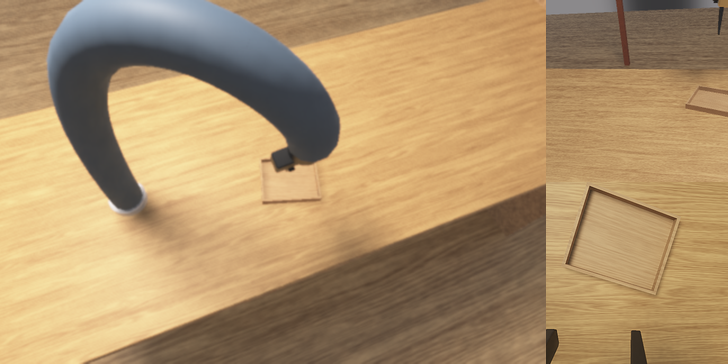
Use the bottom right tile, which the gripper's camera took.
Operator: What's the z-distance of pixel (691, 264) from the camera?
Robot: About 326 mm
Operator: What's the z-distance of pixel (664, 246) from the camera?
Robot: About 313 mm
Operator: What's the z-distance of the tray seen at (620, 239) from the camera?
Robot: About 301 mm
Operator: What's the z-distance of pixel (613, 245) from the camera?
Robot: About 300 mm
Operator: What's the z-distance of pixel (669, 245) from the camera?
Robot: About 299 mm
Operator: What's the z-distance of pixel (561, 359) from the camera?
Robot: About 302 mm
